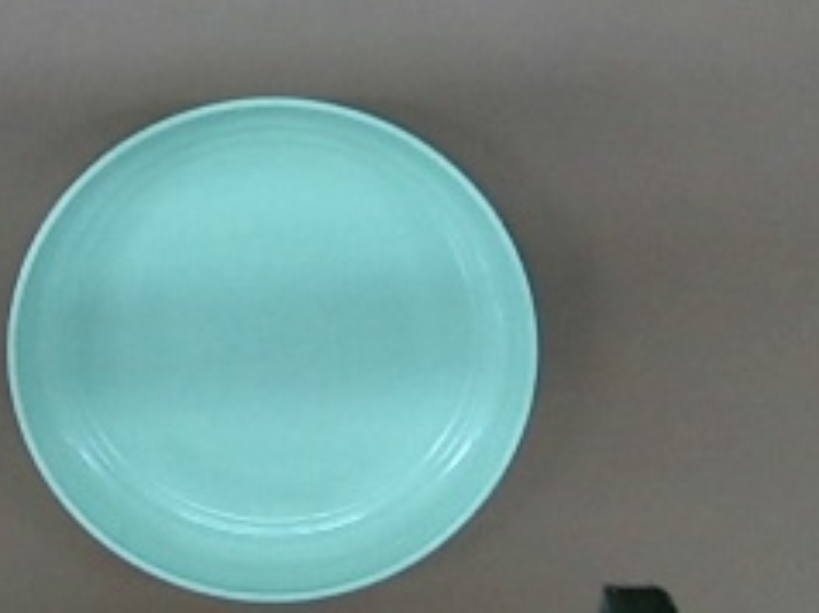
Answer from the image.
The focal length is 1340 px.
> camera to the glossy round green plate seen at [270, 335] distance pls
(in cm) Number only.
51.6
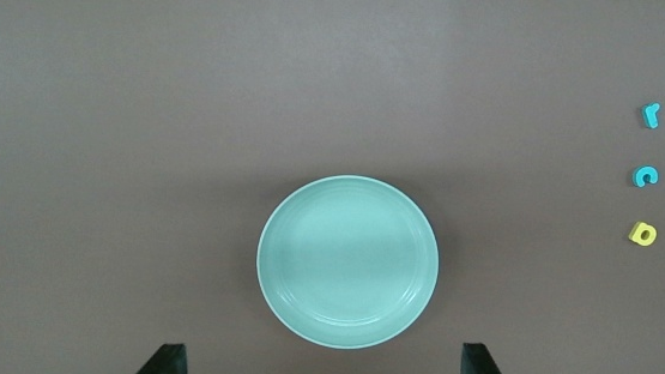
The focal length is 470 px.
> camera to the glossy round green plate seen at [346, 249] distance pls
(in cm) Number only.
52.2
